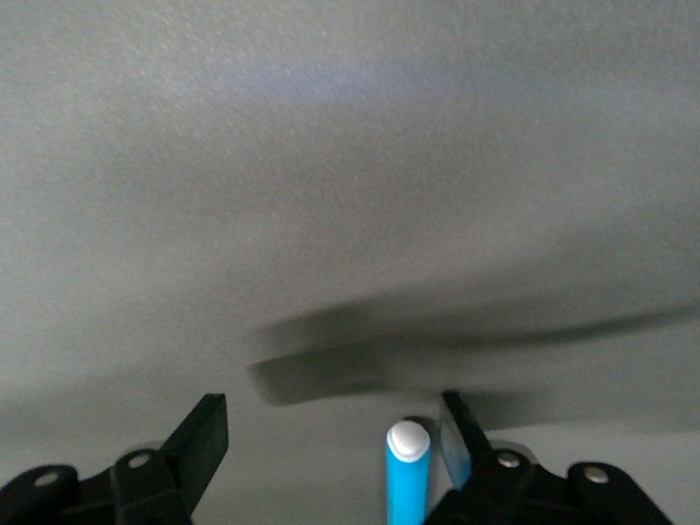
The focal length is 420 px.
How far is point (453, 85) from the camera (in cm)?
8.8
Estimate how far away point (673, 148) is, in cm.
8.7
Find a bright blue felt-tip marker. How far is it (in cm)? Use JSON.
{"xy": [407, 438], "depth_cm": 14.0}
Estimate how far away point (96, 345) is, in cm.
15.1
